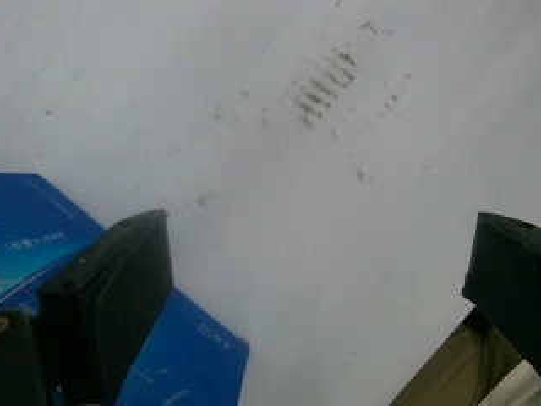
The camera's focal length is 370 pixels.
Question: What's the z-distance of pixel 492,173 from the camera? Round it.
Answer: 33cm

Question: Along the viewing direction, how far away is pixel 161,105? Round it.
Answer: 33cm

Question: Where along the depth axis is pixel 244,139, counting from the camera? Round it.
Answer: 33cm

